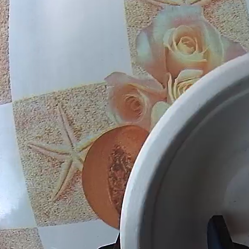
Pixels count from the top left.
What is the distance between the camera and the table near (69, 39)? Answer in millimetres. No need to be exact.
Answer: 126 millimetres.
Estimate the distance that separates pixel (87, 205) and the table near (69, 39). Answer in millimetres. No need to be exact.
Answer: 83 millimetres.
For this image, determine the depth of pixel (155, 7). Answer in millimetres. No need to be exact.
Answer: 122 millimetres.
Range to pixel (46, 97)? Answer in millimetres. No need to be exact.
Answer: 128 millimetres.
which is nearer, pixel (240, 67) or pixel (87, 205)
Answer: Pixel (240, 67).
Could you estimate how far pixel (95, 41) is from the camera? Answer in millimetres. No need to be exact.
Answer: 125 millimetres.
